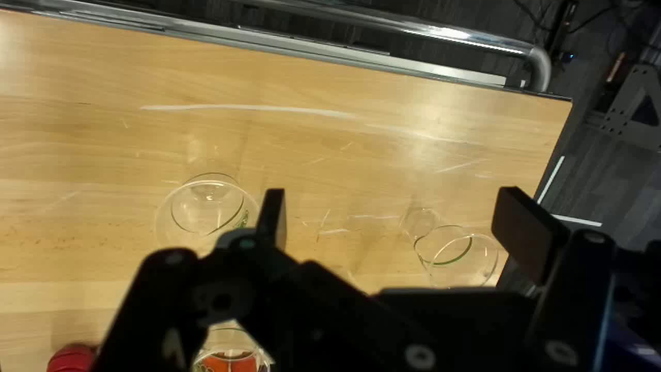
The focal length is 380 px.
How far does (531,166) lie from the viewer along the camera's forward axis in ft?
1.83

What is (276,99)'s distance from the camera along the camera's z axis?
0.42 meters

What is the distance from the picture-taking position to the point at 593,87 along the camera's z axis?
1.68m

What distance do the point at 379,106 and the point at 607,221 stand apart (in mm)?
2235

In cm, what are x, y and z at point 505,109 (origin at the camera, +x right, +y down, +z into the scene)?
(22.9, -9.7, 50.4)

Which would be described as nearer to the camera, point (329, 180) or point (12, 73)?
point (12, 73)

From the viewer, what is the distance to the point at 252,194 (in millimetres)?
459

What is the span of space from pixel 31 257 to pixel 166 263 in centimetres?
43.5

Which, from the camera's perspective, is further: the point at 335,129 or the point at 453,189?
the point at 453,189

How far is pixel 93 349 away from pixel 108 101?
330mm

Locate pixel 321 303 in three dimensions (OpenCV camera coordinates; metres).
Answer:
(-0.003, 0.027, 0.084)

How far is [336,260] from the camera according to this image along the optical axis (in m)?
0.53

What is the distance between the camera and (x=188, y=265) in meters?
0.10

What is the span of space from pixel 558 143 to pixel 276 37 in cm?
175.4

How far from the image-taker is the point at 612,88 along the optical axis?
5.473 ft

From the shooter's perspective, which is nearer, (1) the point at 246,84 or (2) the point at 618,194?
(1) the point at 246,84

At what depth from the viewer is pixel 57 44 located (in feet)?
1.14

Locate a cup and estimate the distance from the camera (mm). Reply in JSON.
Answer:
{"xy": [203, 212], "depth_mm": 452}
